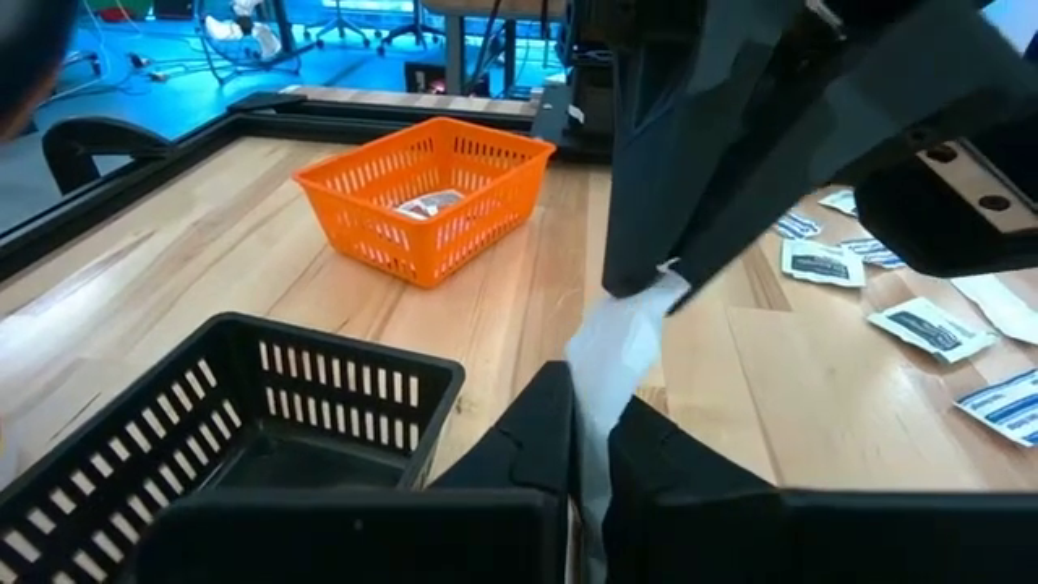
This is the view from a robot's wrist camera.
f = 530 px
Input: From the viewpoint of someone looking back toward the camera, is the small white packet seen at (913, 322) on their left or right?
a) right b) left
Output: b)
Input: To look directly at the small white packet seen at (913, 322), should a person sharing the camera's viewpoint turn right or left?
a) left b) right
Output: b)
